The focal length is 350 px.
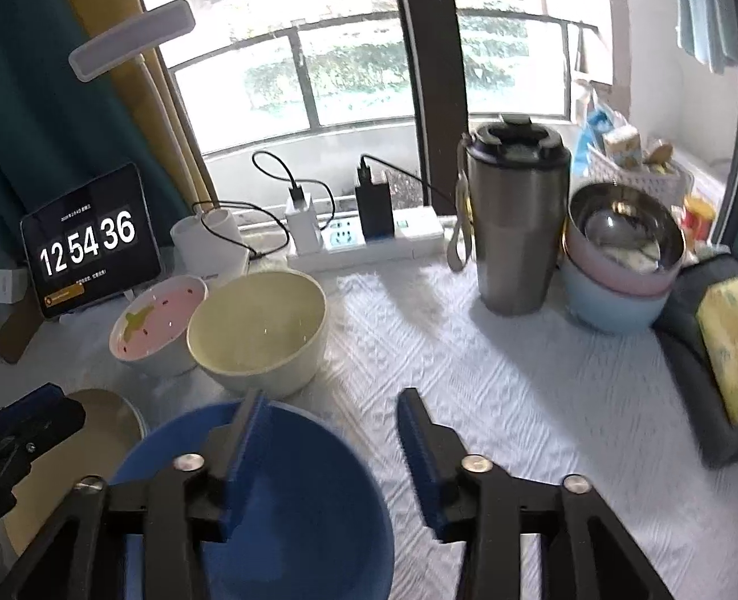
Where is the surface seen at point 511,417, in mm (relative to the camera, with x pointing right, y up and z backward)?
(110, -88, -242)

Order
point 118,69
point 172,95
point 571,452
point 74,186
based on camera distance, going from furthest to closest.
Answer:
point 74,186 → point 172,95 → point 118,69 → point 571,452

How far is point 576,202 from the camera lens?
0.262m

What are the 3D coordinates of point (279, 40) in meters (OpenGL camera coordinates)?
(-0.427, 1.358, -1.424)

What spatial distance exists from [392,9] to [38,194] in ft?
5.816

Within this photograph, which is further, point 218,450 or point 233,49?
point 233,49

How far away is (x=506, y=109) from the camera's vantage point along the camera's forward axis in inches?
68.05

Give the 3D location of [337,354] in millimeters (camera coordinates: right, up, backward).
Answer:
(-28, -49, -313)

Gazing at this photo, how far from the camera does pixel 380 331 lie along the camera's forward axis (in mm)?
327

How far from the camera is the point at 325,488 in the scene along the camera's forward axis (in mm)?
182

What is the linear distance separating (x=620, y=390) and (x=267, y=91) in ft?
6.542

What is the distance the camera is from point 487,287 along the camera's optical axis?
12.43 inches

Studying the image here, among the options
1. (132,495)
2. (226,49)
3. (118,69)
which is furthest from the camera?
(226,49)

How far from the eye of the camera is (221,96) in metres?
1.607

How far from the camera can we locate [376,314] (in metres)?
0.345

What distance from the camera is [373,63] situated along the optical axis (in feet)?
5.106

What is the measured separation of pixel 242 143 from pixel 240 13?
803 millimetres

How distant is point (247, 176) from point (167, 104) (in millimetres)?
1640

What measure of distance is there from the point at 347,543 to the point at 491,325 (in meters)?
0.225

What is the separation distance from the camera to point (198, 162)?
43.1 cm

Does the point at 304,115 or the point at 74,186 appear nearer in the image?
the point at 74,186

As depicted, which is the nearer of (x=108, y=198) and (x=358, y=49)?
(x=108, y=198)

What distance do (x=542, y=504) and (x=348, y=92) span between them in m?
1.992
